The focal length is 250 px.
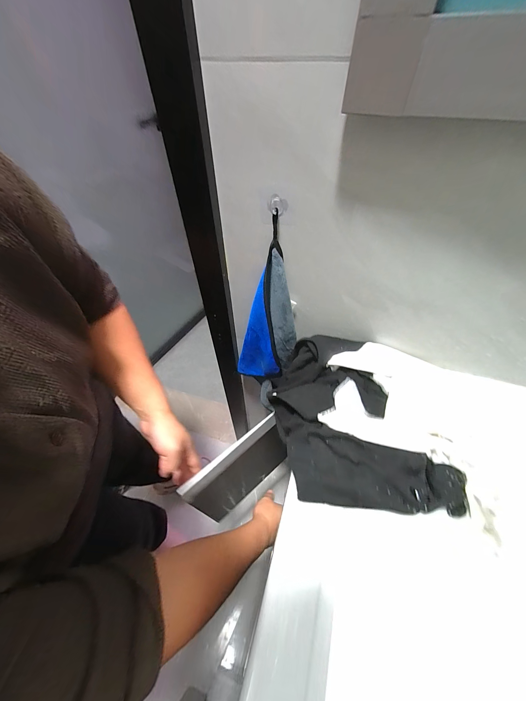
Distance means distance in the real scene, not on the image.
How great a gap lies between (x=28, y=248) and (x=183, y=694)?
1.15 meters

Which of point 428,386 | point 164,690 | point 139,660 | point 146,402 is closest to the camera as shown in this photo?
point 139,660

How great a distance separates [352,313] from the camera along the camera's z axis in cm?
41.4

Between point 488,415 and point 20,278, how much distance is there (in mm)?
625

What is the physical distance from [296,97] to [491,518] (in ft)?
1.85

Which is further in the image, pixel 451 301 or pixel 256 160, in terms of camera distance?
pixel 451 301

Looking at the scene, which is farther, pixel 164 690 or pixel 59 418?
pixel 164 690

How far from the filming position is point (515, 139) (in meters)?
0.20

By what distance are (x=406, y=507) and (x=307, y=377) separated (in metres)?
0.21

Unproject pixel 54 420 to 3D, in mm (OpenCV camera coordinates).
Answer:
(-176, 59, 210)

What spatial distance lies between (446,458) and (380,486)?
0.354 ft

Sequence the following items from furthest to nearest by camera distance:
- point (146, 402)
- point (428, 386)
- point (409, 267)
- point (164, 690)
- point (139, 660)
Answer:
point (164, 690) > point (428, 386) > point (146, 402) > point (409, 267) > point (139, 660)

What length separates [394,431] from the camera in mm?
366

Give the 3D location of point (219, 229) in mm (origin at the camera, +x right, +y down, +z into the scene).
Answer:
(-64, -178, 366)

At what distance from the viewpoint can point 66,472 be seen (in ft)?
0.70

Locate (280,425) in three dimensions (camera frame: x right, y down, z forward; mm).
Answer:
(29, 124, 413)

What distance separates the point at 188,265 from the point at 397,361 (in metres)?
2.19

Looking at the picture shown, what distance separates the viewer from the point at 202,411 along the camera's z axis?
1.24 meters

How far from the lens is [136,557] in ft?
0.87

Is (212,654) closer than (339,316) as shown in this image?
No

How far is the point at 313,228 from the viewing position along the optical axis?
33.0 cm

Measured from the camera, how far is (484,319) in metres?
0.35

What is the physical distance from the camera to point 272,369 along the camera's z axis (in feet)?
1.71
